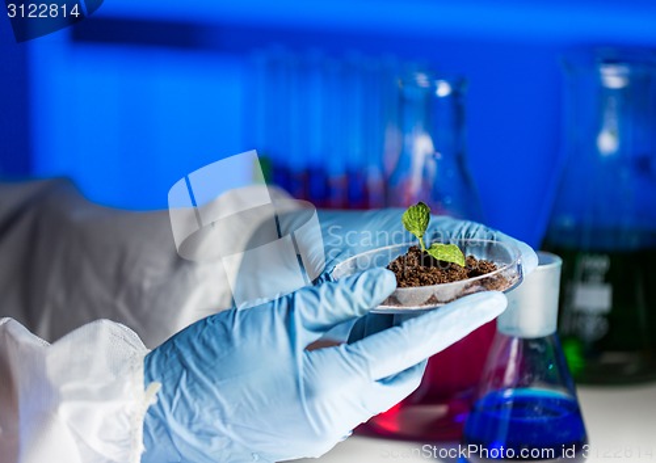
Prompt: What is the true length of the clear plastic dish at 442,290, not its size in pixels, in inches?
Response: 3.5 inches

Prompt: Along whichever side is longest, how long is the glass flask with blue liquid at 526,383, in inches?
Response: 4.4 inches

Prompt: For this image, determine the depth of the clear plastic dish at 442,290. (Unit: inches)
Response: 27.3 inches

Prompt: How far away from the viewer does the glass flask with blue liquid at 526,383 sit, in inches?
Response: 31.5 inches

